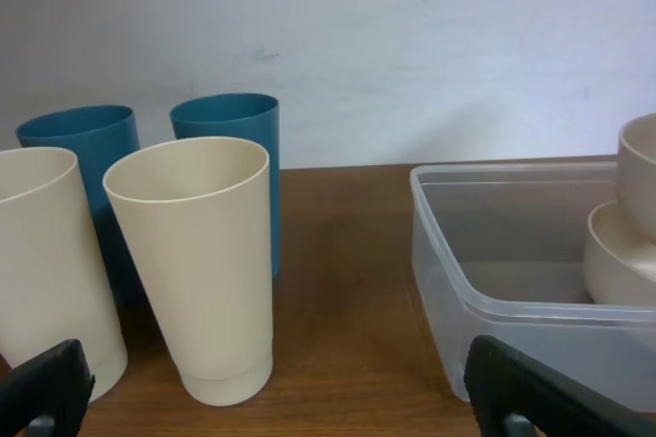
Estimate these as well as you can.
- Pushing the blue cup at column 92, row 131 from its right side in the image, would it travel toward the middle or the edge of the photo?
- the edge
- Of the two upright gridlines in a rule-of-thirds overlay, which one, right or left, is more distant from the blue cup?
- right
